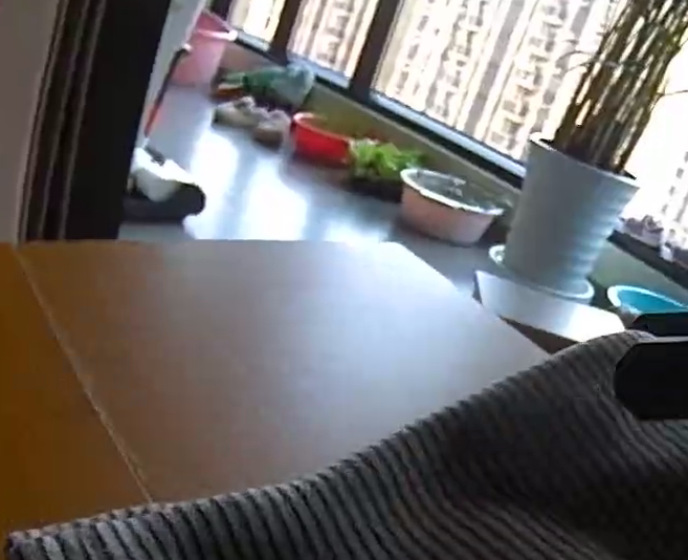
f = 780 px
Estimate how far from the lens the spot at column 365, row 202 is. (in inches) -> 101.2
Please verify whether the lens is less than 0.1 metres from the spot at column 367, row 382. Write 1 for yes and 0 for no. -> 0
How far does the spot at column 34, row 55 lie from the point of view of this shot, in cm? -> 82.6
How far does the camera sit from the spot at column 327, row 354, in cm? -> 36.4
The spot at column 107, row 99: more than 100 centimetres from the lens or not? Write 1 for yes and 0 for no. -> 1
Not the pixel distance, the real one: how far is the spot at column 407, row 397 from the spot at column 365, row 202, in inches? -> 88.4
